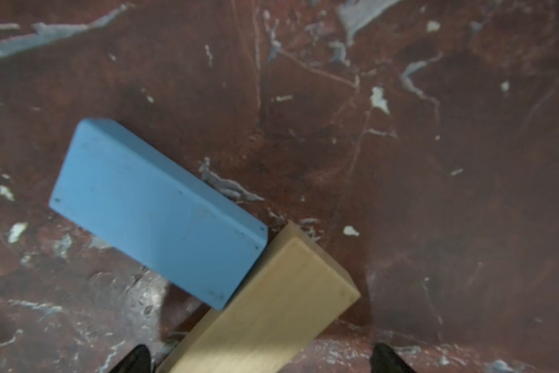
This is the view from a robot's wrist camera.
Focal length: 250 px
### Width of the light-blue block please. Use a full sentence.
From the image, the width of the light-blue block is estimated at 30 mm.

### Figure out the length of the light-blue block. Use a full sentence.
From one end to the other, the light-blue block is roughly 60 mm.

